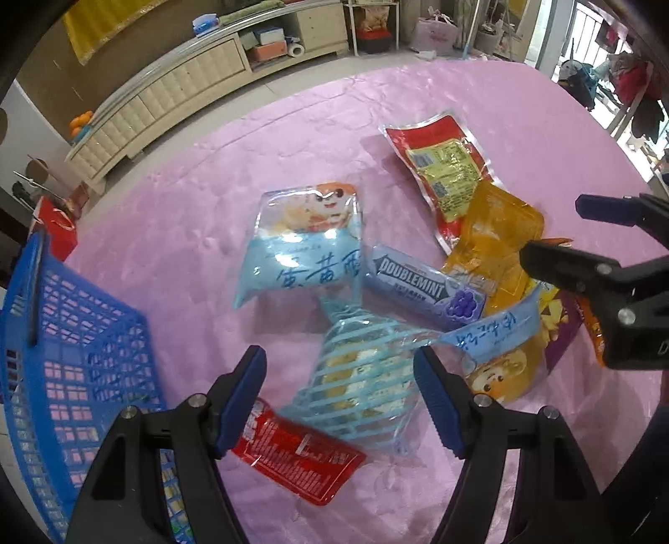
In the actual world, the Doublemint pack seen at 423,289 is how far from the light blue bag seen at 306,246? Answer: Roughly 0.072 meters.
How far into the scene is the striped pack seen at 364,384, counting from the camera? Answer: Roughly 0.117 meters.
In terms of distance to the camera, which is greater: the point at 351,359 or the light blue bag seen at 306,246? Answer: The light blue bag seen at 306,246.
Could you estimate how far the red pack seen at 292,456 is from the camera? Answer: Roughly 0.132 meters.
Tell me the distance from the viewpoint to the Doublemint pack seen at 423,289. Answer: Roughly 0.144 meters.
